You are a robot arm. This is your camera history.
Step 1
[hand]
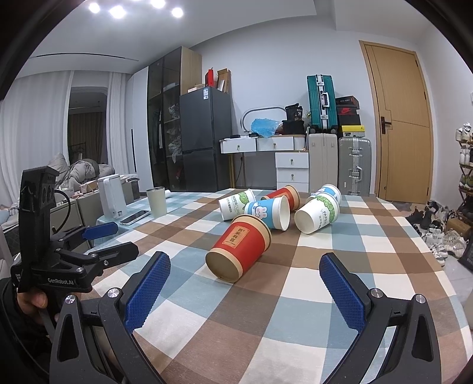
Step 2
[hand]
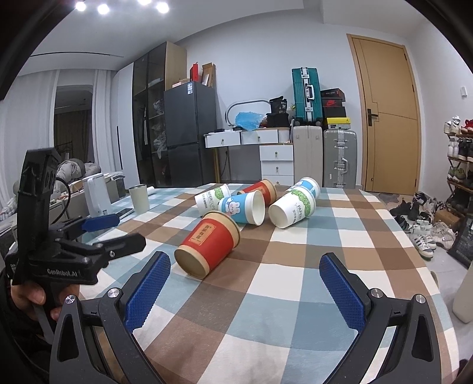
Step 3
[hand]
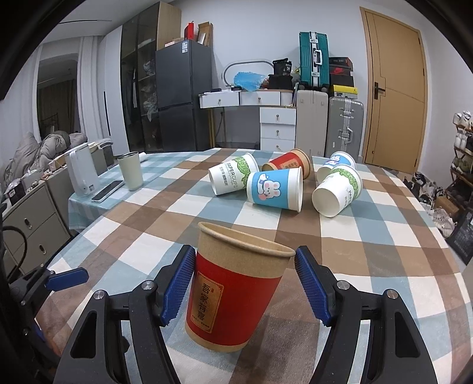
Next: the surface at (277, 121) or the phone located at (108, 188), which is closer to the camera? phone located at (108, 188)
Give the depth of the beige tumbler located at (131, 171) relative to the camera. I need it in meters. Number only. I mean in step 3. 0.55
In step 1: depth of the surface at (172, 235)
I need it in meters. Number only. 0.39
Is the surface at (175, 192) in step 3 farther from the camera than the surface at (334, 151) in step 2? No
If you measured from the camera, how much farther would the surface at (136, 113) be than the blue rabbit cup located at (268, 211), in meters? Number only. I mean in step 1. 2.10
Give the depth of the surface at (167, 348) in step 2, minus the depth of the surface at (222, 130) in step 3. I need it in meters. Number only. -2.06
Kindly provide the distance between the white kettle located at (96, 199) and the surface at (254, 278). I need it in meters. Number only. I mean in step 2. 0.89
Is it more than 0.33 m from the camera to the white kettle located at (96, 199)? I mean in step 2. Yes
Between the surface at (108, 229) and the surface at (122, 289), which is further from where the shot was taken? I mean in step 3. surface at (108, 229)
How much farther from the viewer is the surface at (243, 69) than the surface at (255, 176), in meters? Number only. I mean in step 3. 1.40
